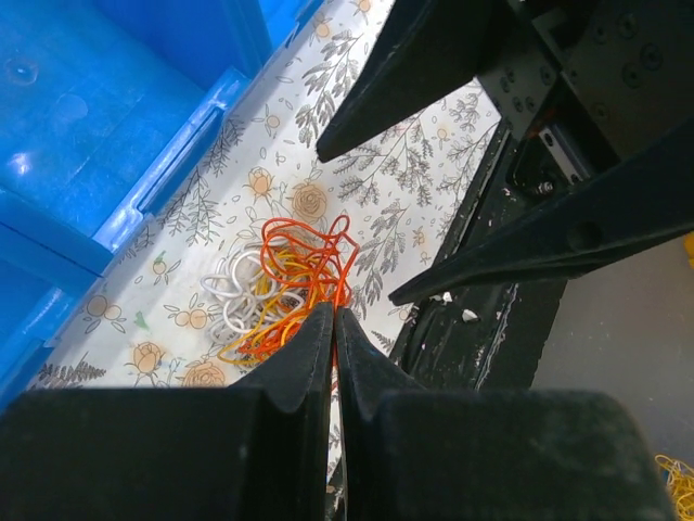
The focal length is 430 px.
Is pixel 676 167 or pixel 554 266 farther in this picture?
pixel 554 266

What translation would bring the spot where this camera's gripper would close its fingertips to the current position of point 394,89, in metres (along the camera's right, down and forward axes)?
(0.023, -0.087, 0.017)

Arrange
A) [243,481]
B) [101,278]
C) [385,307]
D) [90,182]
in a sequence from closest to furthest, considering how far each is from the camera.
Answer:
1. [243,481]
2. [101,278]
3. [90,182]
4. [385,307]

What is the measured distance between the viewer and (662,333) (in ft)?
1.491

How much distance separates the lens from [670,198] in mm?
94

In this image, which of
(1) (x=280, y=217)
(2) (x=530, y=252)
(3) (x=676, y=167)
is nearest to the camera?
(3) (x=676, y=167)

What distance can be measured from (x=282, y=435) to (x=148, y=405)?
0.015 metres

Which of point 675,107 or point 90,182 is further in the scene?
point 90,182

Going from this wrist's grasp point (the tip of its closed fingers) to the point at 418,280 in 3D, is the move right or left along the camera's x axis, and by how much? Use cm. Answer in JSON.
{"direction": "right", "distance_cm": 3.1}

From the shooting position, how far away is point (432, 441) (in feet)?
0.103

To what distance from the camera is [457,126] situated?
14.72 inches

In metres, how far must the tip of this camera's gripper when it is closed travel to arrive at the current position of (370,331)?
0.184

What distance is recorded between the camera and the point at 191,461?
30 millimetres

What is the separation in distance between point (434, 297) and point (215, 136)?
212mm

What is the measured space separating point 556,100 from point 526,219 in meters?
0.058

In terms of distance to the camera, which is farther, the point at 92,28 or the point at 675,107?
the point at 92,28

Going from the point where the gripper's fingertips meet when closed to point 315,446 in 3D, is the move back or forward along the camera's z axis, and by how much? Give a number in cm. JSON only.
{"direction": "back", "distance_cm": 10.0}

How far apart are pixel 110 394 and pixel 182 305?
0.856 feet

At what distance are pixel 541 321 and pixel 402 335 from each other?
0.145 m

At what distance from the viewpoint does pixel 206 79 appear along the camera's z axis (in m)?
0.277

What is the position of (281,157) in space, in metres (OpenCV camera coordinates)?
(-0.042, -0.078, 0.313)

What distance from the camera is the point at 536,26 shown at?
13.6cm

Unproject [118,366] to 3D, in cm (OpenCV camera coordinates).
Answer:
(-13.7, 6.4, 26.4)

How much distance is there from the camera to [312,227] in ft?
1.042

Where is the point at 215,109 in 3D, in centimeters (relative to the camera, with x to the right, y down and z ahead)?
(-7.1, -8.9, 24.3)

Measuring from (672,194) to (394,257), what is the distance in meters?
0.250

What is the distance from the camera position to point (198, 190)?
0.290 m
